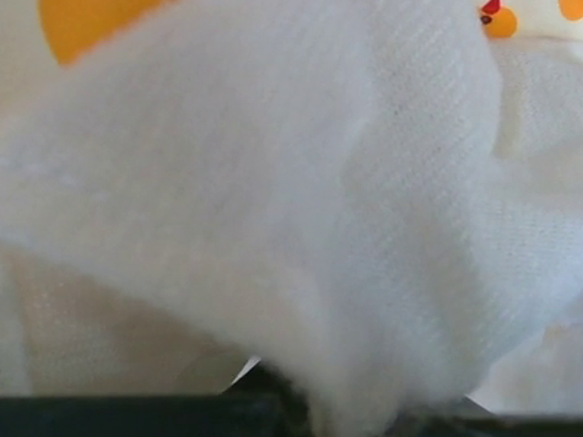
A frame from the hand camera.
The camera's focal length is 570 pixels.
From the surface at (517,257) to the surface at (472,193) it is 1.1 cm.
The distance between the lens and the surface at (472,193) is 7.5 cm.
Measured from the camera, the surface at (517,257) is 7.6 cm away.
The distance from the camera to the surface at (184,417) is 3.4 cm.
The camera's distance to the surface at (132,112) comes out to 6.6 cm.
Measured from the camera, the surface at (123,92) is 6.6 cm away.
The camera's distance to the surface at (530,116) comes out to 8.5 cm.
